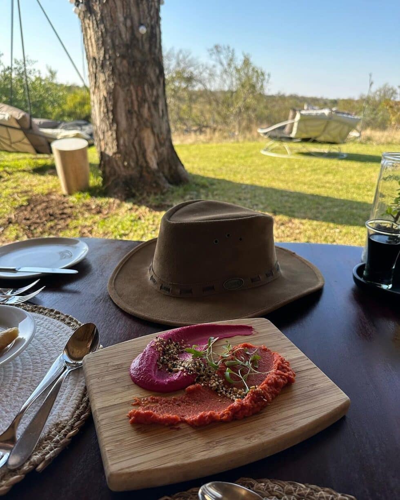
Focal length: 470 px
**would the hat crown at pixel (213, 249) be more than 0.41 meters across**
No

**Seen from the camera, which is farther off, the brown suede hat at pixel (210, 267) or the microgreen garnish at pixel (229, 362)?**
The brown suede hat

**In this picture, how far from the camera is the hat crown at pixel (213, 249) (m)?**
About 0.669 meters

